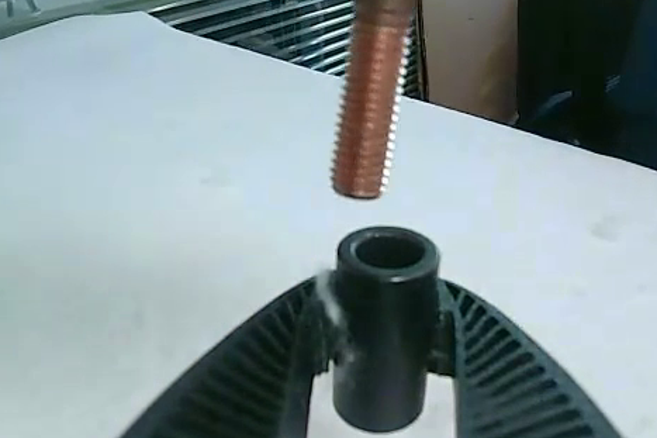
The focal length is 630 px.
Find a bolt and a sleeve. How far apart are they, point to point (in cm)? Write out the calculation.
Bolt: at (383, 34), depth ≈ 9.0 cm
Sleeve: at (384, 342), depth ≈ 12.0 cm
Difference in the image plane ≈ 5.1 cm
Depth difference = 12.0 - 9.0 = 3.0 cm
Total distance = √(difference in the image plane² + depth difference²) = √(5.1² + 3.0²) = 5.9 cm
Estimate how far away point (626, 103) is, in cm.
64.4
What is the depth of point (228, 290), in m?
0.33
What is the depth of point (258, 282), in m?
0.34
